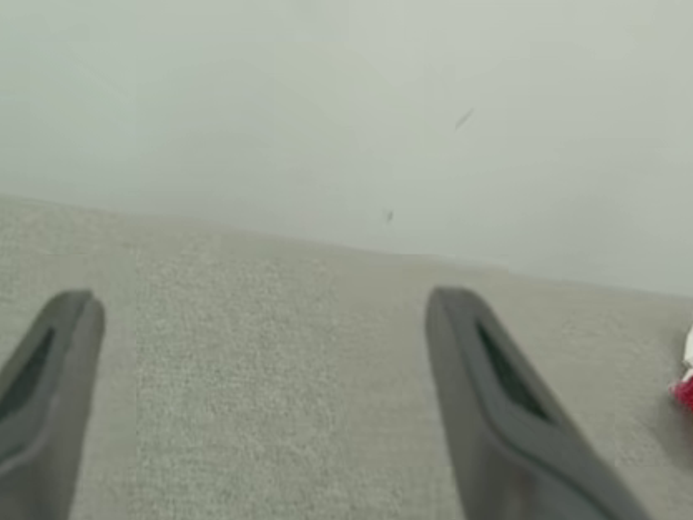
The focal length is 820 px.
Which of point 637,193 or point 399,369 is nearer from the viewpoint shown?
point 399,369

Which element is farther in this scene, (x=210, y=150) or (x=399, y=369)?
(x=210, y=150)

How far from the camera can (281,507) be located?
0.24 meters

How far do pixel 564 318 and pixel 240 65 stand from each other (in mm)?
322

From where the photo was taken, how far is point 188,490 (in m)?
0.23

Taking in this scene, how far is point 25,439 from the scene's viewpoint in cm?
7.7

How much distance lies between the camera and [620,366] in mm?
379

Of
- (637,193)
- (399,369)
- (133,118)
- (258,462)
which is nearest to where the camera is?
(258,462)

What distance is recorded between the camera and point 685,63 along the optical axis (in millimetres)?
701

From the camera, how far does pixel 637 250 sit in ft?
2.63

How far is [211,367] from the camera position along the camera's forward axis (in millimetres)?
287

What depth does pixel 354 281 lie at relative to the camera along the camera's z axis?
381 mm

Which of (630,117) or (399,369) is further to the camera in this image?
(630,117)

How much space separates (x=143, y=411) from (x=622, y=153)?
0.58m

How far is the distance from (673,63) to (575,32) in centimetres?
9.6

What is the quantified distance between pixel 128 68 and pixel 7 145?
0.11 metres

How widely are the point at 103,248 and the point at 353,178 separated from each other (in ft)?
1.20

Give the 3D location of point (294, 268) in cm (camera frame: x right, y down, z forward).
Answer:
(-2.3, 0.4, 37.4)

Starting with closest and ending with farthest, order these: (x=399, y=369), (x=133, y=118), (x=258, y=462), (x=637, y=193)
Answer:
(x=258, y=462) → (x=399, y=369) → (x=133, y=118) → (x=637, y=193)

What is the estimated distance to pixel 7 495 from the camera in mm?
74

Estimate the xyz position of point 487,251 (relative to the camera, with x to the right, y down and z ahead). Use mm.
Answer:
(125, -7, 759)

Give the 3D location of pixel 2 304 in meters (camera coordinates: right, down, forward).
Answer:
(-0.123, 0.017, 0.285)

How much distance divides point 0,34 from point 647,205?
57.1 centimetres
